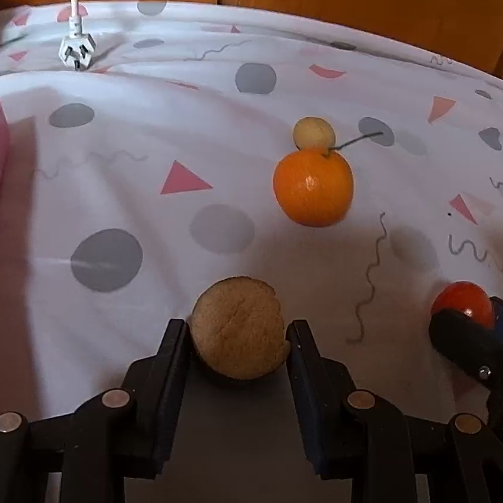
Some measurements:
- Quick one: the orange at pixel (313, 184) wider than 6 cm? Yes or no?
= No.
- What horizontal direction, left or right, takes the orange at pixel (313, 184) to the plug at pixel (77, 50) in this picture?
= left
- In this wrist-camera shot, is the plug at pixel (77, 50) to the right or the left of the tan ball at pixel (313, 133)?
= left
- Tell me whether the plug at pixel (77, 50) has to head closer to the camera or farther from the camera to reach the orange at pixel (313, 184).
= closer
